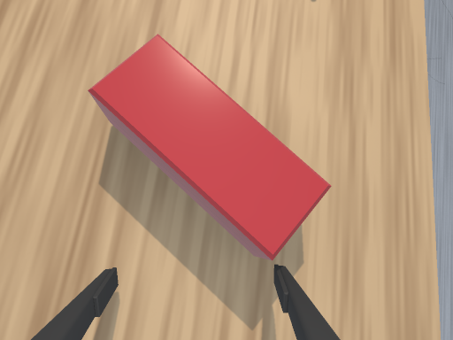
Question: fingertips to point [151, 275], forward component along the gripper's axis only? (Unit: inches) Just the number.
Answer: 0.3

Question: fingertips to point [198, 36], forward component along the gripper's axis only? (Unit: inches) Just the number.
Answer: 2.4

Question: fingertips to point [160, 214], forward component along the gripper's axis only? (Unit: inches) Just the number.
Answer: 0.8

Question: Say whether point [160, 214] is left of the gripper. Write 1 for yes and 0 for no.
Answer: 1

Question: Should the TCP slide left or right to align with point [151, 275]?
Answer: left

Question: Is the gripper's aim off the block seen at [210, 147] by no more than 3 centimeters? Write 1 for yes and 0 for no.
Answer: 0

